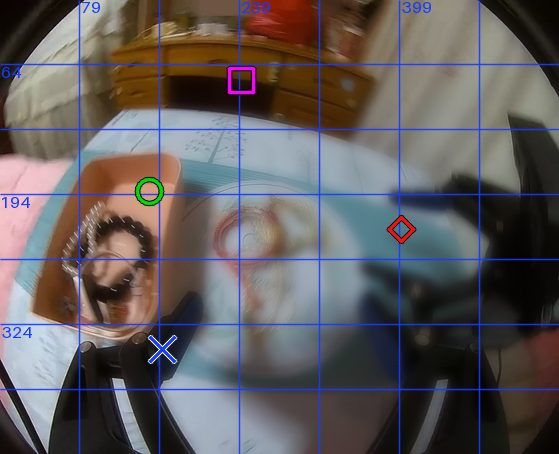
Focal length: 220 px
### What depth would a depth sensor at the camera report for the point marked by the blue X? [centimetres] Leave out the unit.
6.5

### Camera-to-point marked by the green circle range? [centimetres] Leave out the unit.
20.8

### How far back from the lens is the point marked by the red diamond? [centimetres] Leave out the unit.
26.3

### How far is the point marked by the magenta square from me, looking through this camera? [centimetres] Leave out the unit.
67.5

